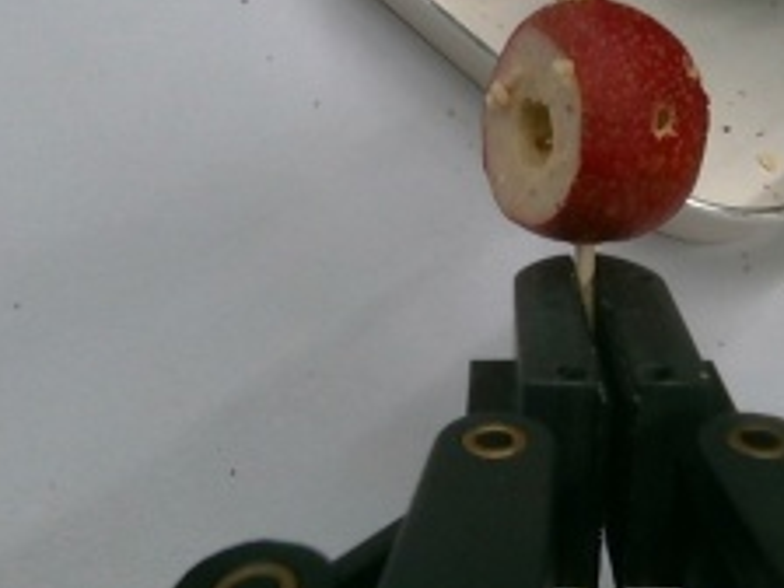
Input: How wide is the red cored fruit @ column 593, row 103 where the fingers would close on it? Tell me briefly.
Output: 2.6 cm, roughly.
Input: What's the depth to the red cored fruit @ column 593, row 103? Tell me briefly.
Output: Roughly 7.6 cm from the viewpoint.
